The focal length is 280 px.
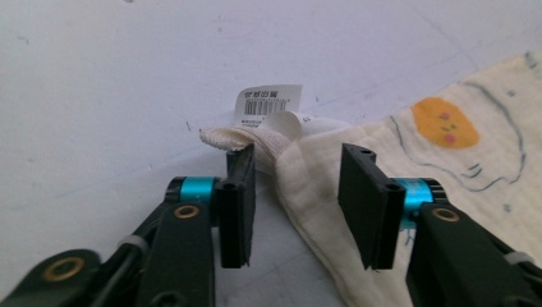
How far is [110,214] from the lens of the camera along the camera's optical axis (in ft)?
0.325

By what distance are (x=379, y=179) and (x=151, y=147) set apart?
8.9 cm

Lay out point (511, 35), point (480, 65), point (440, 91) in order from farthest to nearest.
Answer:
1. point (511, 35)
2. point (480, 65)
3. point (440, 91)

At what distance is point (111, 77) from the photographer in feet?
0.432

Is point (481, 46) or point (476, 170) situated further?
point (481, 46)

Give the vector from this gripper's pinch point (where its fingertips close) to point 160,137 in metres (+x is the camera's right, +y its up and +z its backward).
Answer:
(-0.057, 0.014, -0.005)

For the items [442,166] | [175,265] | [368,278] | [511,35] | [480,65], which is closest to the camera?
[175,265]

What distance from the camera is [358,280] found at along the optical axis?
84 millimetres

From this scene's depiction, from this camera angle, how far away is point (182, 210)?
0.227ft

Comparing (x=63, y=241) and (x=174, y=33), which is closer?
(x=63, y=241)

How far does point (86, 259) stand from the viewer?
55 mm

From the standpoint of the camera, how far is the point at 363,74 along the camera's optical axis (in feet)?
0.534

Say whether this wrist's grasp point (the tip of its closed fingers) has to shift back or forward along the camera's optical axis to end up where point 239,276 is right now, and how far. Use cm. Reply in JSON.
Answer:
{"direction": "back", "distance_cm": 1.9}

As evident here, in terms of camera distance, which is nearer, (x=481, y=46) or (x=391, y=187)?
(x=391, y=187)

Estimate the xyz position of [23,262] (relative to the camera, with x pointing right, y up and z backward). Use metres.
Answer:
(-0.078, -0.034, -0.087)

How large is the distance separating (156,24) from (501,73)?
22.5cm

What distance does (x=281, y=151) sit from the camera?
0.325 ft

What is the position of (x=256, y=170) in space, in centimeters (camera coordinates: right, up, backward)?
(-0.5, -0.6, -10.0)

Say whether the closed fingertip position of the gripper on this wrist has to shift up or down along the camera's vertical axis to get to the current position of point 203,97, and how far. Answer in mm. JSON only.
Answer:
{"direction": "up", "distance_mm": 34}

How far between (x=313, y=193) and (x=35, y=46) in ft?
0.494

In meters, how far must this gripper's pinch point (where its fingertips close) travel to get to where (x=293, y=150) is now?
0.015

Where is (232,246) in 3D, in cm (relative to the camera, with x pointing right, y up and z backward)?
(-1.0, -2.4, -7.2)

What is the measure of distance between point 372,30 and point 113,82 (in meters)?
0.164

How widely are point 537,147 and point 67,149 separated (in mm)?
234

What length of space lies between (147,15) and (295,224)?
147 millimetres

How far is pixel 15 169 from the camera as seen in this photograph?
102 millimetres

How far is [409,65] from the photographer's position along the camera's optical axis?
0.573ft
